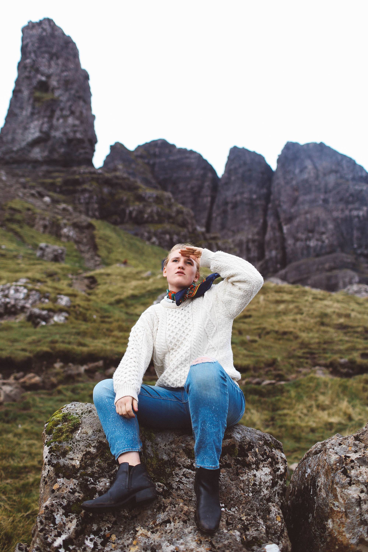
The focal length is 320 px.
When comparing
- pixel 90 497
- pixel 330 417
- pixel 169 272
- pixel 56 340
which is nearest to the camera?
pixel 90 497

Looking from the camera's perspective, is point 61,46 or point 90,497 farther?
point 61,46

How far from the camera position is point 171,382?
3.09 meters

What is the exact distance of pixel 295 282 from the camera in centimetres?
7444

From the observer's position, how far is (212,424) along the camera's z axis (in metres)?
2.51

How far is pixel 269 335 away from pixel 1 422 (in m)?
12.2

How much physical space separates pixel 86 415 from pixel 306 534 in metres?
2.08

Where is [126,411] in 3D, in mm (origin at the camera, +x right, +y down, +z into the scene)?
(-459, 1084, 2574)

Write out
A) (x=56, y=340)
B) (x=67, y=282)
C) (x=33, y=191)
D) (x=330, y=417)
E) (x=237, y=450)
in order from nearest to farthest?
(x=237, y=450)
(x=330, y=417)
(x=56, y=340)
(x=67, y=282)
(x=33, y=191)

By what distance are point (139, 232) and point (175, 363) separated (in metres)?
53.1

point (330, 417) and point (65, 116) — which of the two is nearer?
point (330, 417)

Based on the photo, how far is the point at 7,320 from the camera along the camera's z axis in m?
13.2

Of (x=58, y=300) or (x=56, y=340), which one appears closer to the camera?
(x=56, y=340)

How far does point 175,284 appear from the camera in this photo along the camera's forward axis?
3.49 metres

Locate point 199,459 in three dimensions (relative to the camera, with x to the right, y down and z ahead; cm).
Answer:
(12, 141, 247)

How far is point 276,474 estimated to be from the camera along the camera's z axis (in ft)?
9.30

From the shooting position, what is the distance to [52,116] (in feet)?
238

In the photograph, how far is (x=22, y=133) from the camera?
71.9 meters

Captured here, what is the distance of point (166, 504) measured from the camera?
2.48 meters

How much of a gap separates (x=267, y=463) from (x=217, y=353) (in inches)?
41.6

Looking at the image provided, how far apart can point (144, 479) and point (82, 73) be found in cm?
9464

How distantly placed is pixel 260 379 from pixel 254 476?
8.12 metres

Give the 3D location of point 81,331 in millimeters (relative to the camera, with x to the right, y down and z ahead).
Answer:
(-4106, 2220, 12875)
